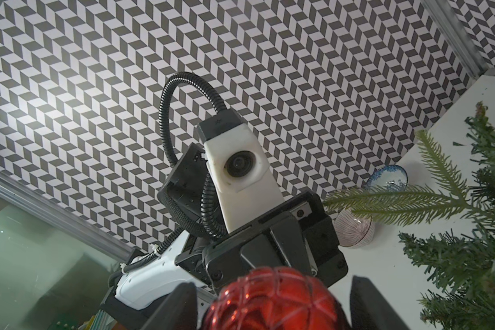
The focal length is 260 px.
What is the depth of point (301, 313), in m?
0.08
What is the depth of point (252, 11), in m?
0.60
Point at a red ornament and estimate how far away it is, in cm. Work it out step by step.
Location: (273, 322)
Opposite edges: (204, 318), (345, 318)
Size in the image = 345 - 204 = 141 px
Physical size ≈ 4.3 cm
Depth = focal length × physical size / size in the image = 260 × 4.3 / 141 = 7.9 cm
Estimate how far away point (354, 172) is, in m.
0.78
